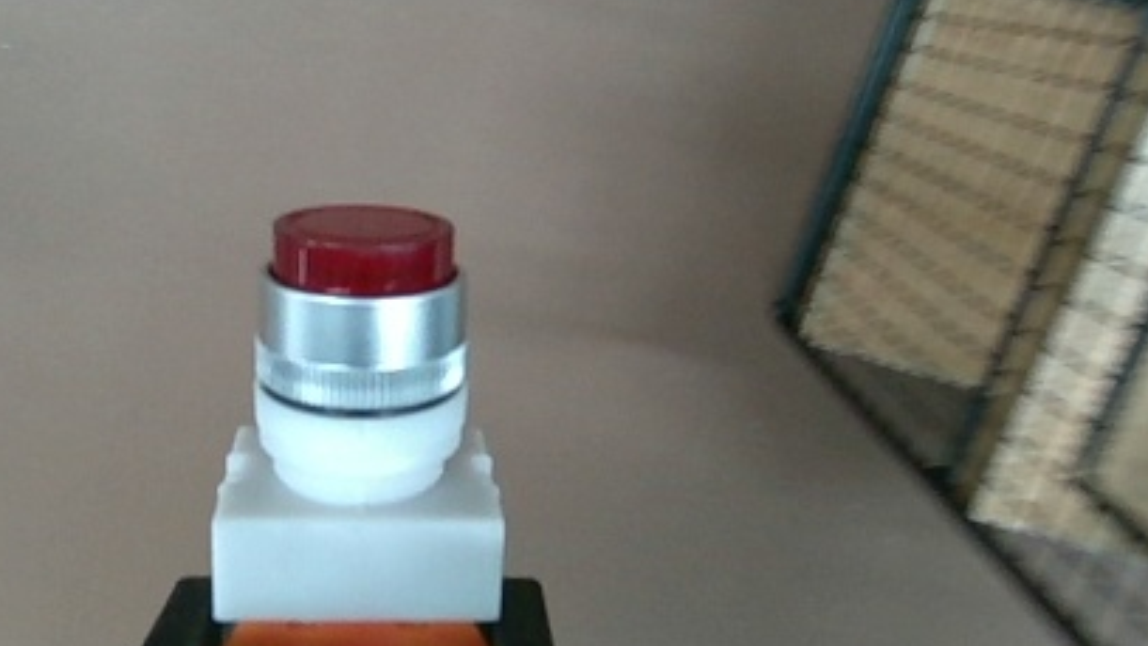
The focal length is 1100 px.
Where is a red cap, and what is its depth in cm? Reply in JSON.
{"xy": [337, 252], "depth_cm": 13.9}
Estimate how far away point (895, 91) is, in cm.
40.5
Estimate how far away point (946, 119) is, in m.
0.370
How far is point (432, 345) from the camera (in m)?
0.144
